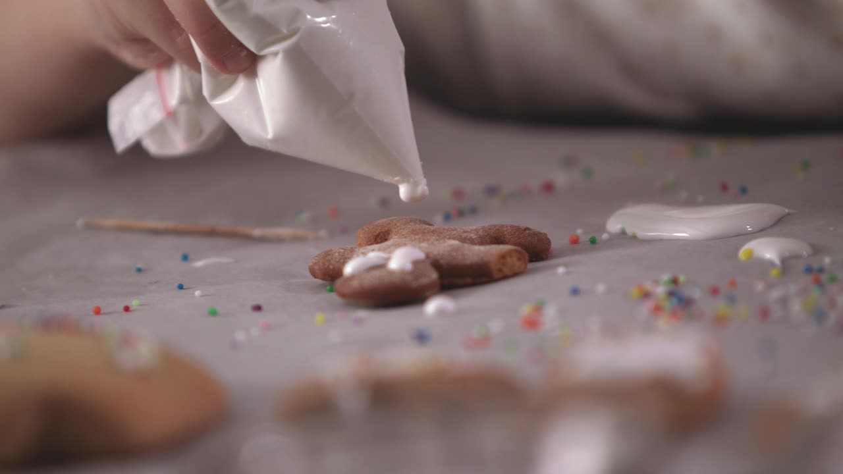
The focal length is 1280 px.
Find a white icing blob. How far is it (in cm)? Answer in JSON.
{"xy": [694, 220], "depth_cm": 28.1}
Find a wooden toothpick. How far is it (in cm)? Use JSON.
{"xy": [204, 228], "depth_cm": 33.1}
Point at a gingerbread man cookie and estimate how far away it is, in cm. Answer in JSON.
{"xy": [426, 260], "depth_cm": 25.5}
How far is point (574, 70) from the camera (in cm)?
44.4
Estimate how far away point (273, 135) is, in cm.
26.9
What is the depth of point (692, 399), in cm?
18.5
